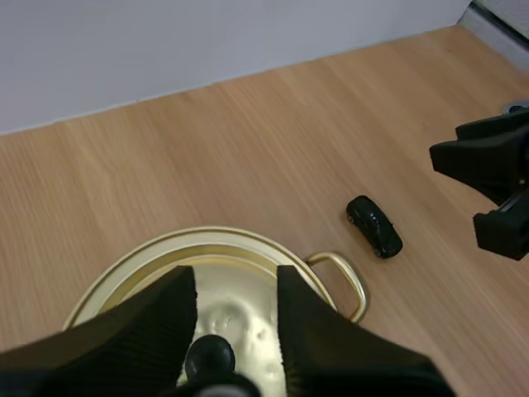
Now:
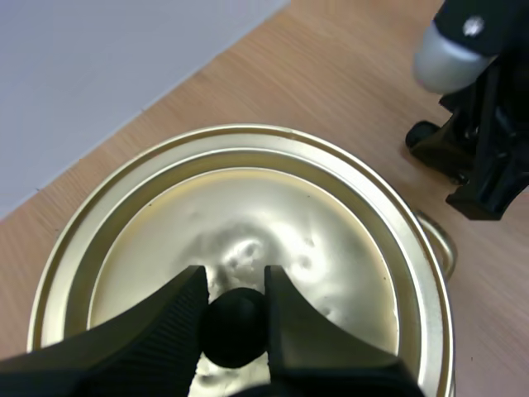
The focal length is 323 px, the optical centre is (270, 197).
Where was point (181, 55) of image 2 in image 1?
[177, 72]
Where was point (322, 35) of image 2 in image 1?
[302, 103]
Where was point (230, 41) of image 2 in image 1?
[223, 78]
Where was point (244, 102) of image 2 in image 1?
[219, 131]
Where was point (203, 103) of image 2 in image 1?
[182, 120]
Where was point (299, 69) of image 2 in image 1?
[275, 121]
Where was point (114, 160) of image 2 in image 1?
[75, 139]
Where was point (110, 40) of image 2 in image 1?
[120, 33]
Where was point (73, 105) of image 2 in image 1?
[57, 74]
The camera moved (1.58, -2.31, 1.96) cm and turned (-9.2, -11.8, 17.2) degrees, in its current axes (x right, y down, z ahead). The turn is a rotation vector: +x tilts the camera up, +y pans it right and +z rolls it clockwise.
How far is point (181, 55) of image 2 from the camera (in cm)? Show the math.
Same point in image 1: (177, 72)
Lens distortion: small
Without the rotation = (177, 72) rotated by (9.2, 11.8, -17.2) degrees = (200, 42)
Shift in x = 200 − 181 = 19 px
Pixels from centre = 200 − 270 = -70 px
Depth = (focal length × move right − pixels from centre × move ahead) ÷ shift = (323 × 1.58 − (-70) × 1.96) ÷ 19 = (510.34 − (-137.2)) ÷ 19 = 647.54 ÷ 19 = 34.1 cm
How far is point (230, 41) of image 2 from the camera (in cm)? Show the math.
Same point in image 1: (223, 78)
Lens distortion: small
Without the rotation = (223, 78) rotated by (9.2, 11.8, -17.2) degrees = (245, 29)
Shift in x = 245 − 230 = 15 px
Pixels from centre = 245 − 270 = -25 px
Depth = (focal length × move right − pixels from centre × move ahead) ÷ shift = (323 × 1.58 − (-25) × 1.96) ÷ 15 = (510.34 − (-49)) ÷ 15 = 559.34 ÷ 15 = 37.3 cm
